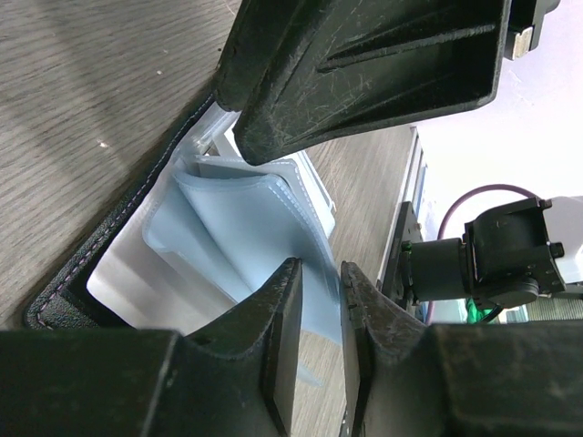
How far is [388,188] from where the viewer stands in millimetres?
435

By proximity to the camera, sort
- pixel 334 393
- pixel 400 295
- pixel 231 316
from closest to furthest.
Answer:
pixel 231 316
pixel 334 393
pixel 400 295

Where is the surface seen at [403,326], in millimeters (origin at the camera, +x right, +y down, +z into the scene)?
(24, 23, 81)

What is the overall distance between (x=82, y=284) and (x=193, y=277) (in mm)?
41

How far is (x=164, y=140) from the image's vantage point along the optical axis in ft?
0.523

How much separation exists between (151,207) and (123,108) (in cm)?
3.7

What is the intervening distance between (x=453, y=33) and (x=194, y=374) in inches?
4.21

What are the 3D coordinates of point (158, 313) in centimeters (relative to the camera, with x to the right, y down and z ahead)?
(-4.7, 3.4, 14.3)

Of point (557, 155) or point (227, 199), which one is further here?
point (557, 155)

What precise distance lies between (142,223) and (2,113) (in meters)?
0.050

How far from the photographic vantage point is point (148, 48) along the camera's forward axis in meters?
0.160

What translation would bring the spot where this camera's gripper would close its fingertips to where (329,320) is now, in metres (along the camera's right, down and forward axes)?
(0.004, 0.021, 0.006)

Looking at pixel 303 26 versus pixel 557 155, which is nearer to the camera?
pixel 303 26

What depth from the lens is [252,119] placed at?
0.372 ft

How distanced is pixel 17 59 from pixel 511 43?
0.476 ft

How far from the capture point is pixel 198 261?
148 millimetres

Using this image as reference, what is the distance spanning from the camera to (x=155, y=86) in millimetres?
160

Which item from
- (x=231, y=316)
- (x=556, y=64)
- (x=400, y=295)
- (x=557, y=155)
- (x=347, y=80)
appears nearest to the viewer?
(x=231, y=316)

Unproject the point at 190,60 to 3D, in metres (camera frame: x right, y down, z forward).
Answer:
(-0.045, -0.071, 0.181)

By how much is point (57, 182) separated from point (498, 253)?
1.074 ft

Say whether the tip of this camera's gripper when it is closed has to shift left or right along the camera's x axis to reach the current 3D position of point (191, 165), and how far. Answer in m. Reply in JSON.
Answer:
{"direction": "left", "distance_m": 0.048}

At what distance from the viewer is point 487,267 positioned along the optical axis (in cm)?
33.2

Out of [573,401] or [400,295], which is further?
[400,295]

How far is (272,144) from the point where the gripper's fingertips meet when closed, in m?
0.053

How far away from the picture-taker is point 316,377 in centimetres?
23.2

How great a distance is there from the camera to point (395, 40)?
0.108m

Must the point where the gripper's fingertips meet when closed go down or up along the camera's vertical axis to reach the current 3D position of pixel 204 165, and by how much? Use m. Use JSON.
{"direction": "up", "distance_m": 0.038}
